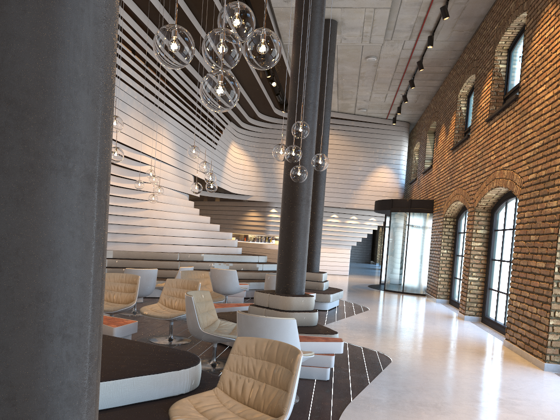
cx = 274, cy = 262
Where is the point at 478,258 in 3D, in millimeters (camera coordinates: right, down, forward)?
(4052, -75, 9559)

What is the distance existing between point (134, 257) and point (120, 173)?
6.18ft

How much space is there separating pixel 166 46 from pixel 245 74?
12.0m

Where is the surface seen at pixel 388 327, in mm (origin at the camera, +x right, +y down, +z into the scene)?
(1925, 1113, 8172)

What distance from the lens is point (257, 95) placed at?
15.1 metres

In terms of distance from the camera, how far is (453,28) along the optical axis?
10.4 meters

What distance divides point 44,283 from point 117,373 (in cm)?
229

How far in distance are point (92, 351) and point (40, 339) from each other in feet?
0.37

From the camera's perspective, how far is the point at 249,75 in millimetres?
13198

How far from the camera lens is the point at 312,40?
579 centimetres

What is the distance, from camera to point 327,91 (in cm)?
1013

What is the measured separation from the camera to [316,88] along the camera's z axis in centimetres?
588

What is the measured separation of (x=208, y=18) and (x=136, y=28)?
163 cm

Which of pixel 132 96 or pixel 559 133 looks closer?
pixel 559 133

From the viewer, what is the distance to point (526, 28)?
7.41 metres

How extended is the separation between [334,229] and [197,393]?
55.3 feet

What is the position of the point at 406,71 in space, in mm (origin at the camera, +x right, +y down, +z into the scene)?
(3598, -5192, 13121)

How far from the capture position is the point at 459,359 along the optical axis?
6.21 m

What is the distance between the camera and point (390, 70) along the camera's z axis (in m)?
13.1

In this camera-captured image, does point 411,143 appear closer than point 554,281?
No

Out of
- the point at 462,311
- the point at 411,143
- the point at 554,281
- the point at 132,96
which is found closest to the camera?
the point at 554,281

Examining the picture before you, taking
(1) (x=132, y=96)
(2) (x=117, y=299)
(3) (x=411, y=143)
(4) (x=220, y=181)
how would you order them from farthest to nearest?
(3) (x=411, y=143) → (4) (x=220, y=181) → (1) (x=132, y=96) → (2) (x=117, y=299)

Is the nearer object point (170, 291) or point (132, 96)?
point (170, 291)
